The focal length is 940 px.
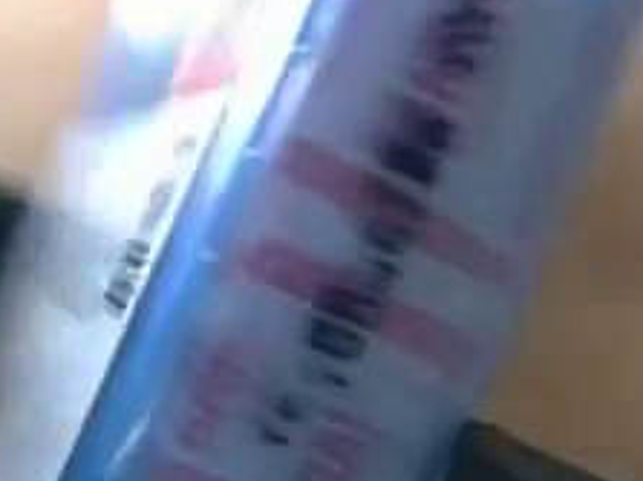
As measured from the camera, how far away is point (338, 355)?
3.90 inches

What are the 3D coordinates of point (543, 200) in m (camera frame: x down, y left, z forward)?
(-0.004, -0.022, 0.106)

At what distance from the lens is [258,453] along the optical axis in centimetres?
9.7

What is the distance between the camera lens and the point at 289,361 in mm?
98

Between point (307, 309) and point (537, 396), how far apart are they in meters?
0.103

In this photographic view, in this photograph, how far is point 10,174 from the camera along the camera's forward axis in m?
0.288

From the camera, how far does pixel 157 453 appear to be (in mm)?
94

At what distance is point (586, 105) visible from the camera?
10.7cm

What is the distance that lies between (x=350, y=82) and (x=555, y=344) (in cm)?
10.8

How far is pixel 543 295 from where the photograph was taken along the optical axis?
196 mm

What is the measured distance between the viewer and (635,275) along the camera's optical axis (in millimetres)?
188

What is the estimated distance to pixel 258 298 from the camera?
9.6cm

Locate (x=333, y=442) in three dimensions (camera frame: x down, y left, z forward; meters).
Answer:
(0.021, -0.001, 0.099)

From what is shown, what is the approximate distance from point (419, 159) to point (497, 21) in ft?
0.053

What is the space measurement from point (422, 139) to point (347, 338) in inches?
0.85

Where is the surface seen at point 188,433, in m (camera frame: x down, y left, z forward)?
(0.020, 0.013, 0.094)
